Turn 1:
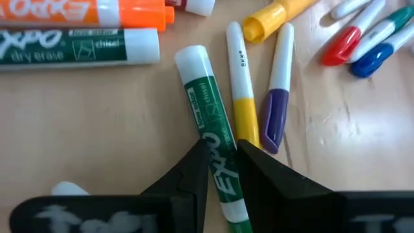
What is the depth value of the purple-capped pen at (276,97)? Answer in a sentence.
From the lens, the purple-capped pen at (276,97) is about 109 mm away.

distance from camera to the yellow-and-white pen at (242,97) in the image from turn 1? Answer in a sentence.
The estimated depth of the yellow-and-white pen at (242,97) in the image from turn 1 from the camera is 104 mm.

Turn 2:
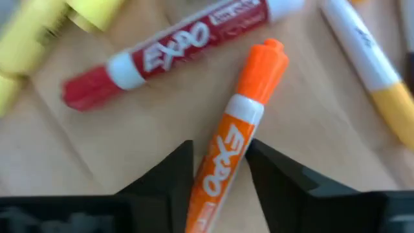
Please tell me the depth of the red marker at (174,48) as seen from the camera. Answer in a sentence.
The estimated depth of the red marker at (174,48) from the camera is 87 mm.

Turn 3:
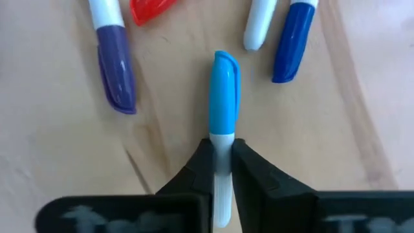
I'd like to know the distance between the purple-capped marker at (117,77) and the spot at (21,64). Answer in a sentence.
The direct distance between the purple-capped marker at (117,77) and the spot at (21,64) works out to 44 mm.

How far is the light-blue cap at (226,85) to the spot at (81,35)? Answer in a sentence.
The segment joining the light-blue cap at (226,85) and the spot at (81,35) has a length of 68 mm.

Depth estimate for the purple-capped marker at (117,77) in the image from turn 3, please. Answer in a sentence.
The purple-capped marker at (117,77) in the image from turn 3 lies at roughly 88 mm from the camera.

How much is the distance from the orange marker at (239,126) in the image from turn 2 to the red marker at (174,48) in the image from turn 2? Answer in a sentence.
The orange marker at (239,126) in the image from turn 2 and the red marker at (174,48) in the image from turn 2 are 41 mm apart.

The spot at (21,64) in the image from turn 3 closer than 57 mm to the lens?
No.

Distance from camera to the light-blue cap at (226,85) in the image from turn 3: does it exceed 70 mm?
Yes.

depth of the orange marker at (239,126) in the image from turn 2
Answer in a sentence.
The orange marker at (239,126) in the image from turn 2 lies at roughly 83 mm from the camera.

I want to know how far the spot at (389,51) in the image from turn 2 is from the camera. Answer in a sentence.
The range from the camera to the spot at (389,51) in the image from turn 2 is 92 mm.

